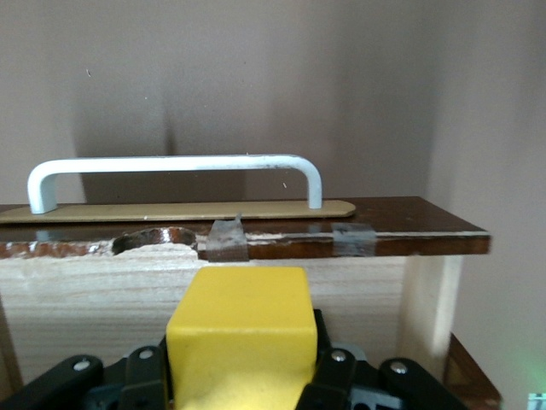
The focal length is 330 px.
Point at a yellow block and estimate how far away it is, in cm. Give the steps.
Pixel: (241, 329)
Endpoints: (166, 338), (316, 338)
Apparent size = 316 - 166 = 150 px
Actual size ≈ 5.2 cm
Distance from the camera = focal length × actual size / apparent size = 330 × 5.2 / 150 = 11.4 cm
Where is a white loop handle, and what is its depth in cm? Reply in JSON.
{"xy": [40, 185], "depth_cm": 18.9}
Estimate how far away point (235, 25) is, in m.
0.301
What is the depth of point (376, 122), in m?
0.328
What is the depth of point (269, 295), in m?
0.135
